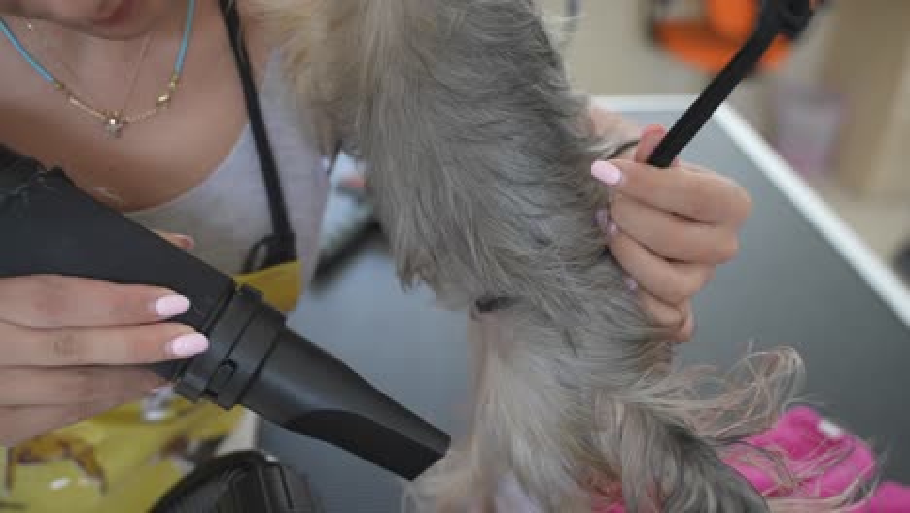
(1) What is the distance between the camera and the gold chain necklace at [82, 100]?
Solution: 78.9 cm.
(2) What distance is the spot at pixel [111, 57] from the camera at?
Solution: 79.6 cm.
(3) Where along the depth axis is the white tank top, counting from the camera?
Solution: 82.7 cm.
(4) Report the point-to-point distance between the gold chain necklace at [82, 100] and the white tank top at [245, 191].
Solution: 10.8 cm.
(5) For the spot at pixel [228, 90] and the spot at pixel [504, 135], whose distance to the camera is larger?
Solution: The spot at pixel [228, 90].
